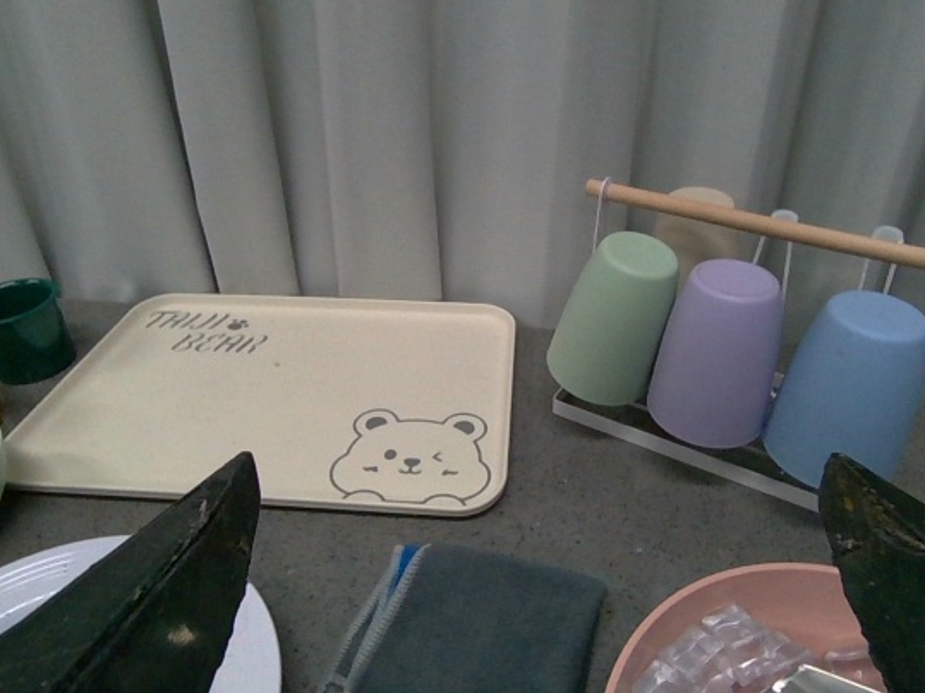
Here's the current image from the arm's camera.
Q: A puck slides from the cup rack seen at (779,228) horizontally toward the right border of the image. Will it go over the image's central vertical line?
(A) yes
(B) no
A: B
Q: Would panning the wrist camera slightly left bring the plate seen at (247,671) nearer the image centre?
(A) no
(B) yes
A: B
